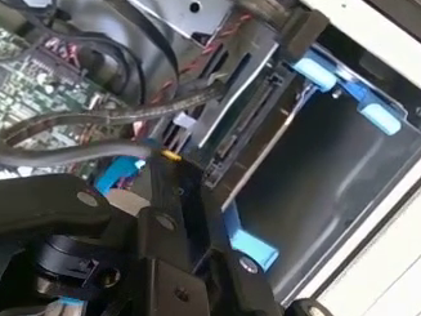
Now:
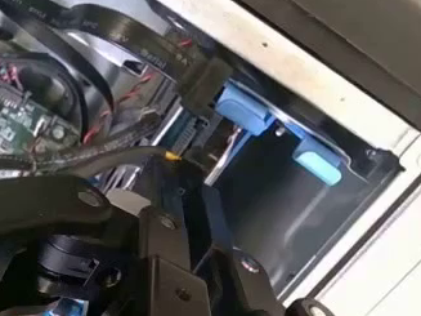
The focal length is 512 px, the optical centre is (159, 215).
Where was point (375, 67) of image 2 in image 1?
out of view
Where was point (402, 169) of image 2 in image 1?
out of view
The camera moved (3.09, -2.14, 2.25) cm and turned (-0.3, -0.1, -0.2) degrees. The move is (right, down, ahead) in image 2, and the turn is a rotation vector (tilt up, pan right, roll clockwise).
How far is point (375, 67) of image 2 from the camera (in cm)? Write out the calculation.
Match in image 1: out of view, so can't triangulate
Depth by eye: about 14.2 cm
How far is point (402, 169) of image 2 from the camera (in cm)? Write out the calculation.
Match in image 1: out of view, so can't triangulate
Depth by eye: about 15.7 cm
